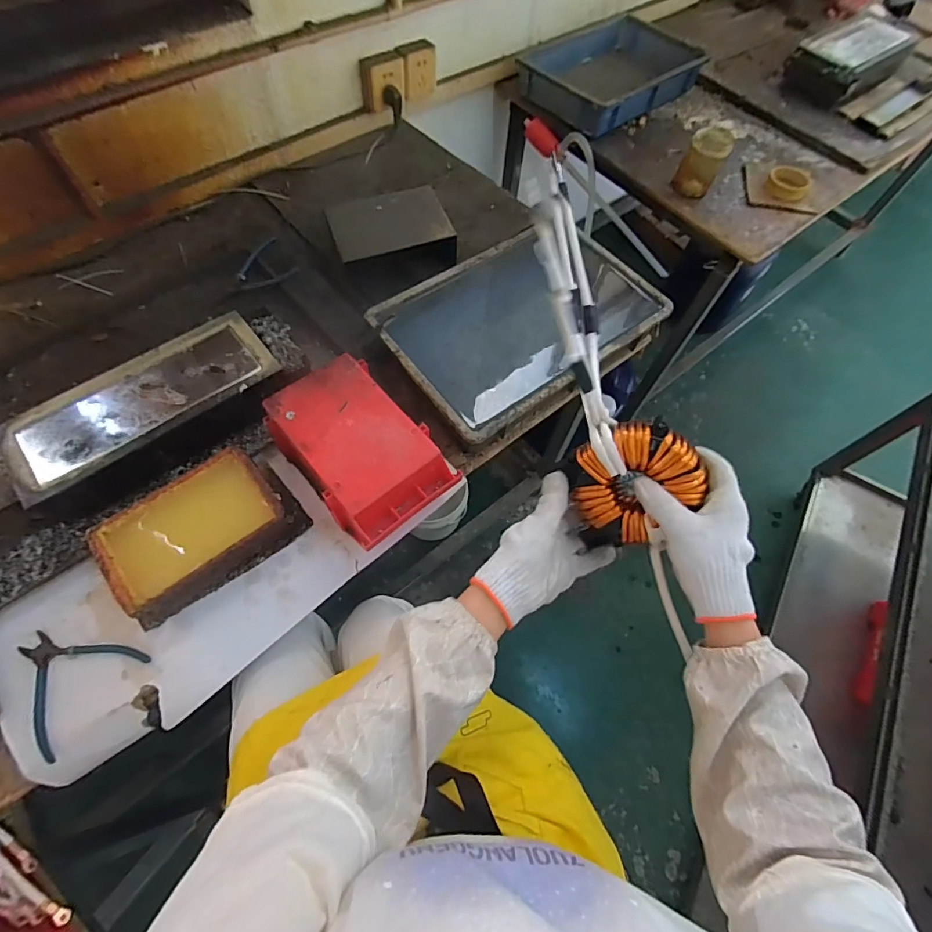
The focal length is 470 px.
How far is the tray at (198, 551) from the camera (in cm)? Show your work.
Endpoints: (113, 598), (286, 489)
True span ≈ 26.1 cm
Span in pixels = sqrt((286 - 113)^2 + (598 - 489)^2) = 204 px
Distance from the camera = focal length * true span / span in pixels = 470 * 26.1 / 204 = 60.1 cm
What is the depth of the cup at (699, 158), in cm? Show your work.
Endpoints: (721, 127), (685, 197)
True span ≈ 17.3 cm
Span in pixels = sqrt((721 - 685)^2 + (197 - 127)^2) = 79 px
Distance from the camera = focal length * true span / span in pixels = 470 * 17.3 / 79 = 102.9 cm
